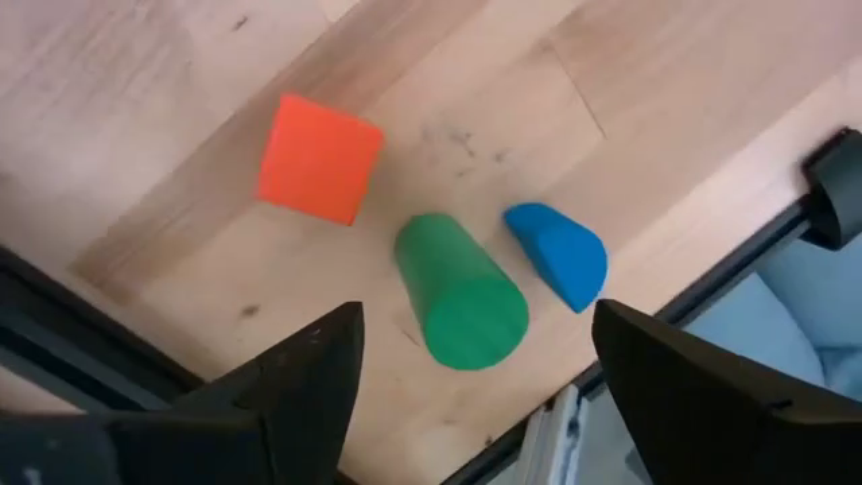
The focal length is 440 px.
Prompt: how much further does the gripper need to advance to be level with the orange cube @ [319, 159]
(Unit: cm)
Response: 2.7 cm

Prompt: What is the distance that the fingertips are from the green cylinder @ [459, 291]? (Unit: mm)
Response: 12 mm

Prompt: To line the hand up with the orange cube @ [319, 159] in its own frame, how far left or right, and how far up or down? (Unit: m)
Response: left 0.042 m, up 0.037 m

